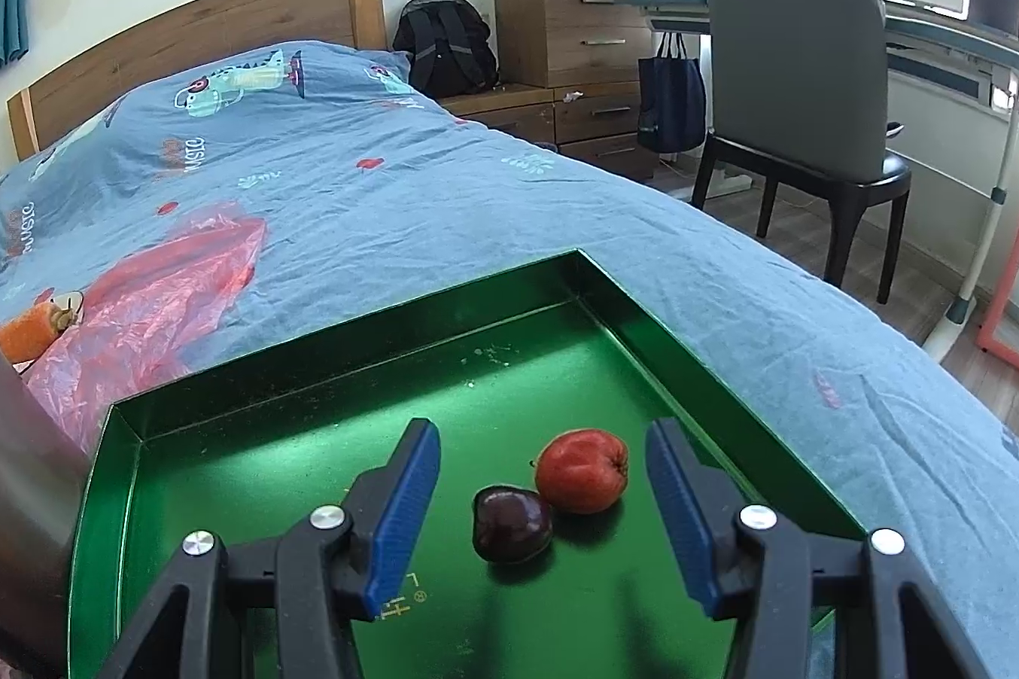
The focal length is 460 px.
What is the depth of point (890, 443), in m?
0.16
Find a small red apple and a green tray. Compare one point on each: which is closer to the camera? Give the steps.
Small red apple: pixel (582, 466), depth ≈ 15.1 cm
Green tray: pixel (557, 666), depth ≈ 11.7 cm
Compare the depths: 11.7 < 15.1
Answer: green tray
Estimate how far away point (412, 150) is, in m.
0.62
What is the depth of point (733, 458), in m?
0.17
